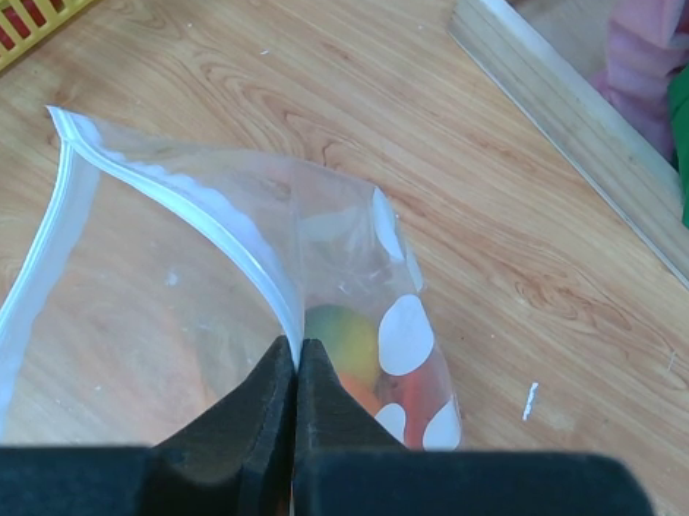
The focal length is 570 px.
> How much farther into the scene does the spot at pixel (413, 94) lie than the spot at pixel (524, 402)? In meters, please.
0.068m
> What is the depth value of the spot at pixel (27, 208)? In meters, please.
0.395m
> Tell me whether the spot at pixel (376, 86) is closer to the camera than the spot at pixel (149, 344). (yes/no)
no
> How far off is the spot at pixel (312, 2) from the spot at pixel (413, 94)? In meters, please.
0.115m
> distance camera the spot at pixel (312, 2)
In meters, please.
0.463m
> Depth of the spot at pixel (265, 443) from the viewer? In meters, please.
0.079m
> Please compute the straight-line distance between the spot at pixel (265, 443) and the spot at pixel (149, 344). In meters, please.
0.316m
